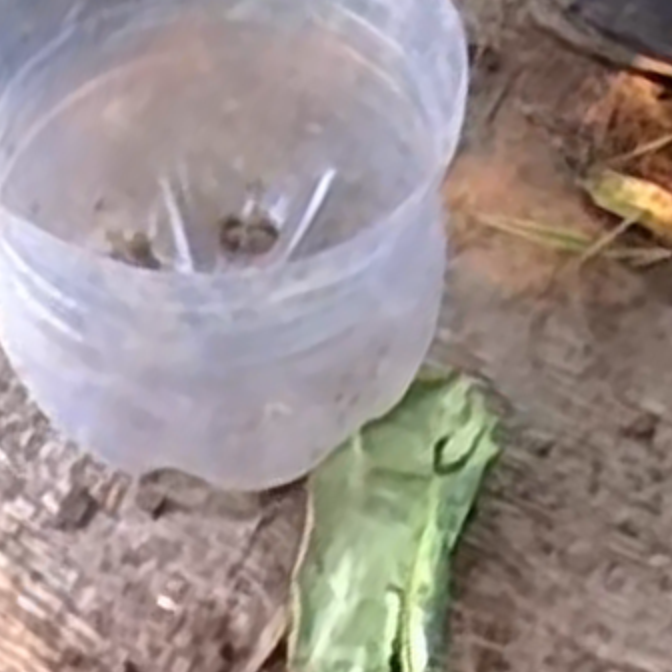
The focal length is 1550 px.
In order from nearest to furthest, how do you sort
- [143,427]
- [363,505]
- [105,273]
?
[105,273] < [143,427] < [363,505]

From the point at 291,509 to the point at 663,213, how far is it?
321 millimetres

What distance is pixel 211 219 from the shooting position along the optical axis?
98.5 cm

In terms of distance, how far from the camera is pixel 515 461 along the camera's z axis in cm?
88.9

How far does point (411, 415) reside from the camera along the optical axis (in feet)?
2.96

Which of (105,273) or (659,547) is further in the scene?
(659,547)

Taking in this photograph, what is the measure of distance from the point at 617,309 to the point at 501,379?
90 mm

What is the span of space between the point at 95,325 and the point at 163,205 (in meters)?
0.24

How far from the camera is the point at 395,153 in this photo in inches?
34.74

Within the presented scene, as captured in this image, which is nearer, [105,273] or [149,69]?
[105,273]

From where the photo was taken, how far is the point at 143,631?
32.53 inches

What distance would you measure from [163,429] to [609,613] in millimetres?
261

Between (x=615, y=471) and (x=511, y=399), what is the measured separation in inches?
2.88

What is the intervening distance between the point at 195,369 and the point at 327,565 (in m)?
0.15

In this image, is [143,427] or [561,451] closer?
[143,427]

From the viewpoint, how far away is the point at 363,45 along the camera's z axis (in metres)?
0.82

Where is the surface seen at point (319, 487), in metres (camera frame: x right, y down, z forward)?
(-0.010, 0.084, 0.860)

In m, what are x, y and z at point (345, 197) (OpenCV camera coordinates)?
(0.005, -0.086, 0.956)

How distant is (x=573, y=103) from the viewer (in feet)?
3.34

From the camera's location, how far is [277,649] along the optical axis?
81.8 centimetres

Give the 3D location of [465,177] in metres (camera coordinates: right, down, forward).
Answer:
(0.082, -0.102, 1.001)

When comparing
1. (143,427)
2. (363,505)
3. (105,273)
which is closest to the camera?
(105,273)

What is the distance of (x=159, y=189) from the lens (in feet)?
3.12
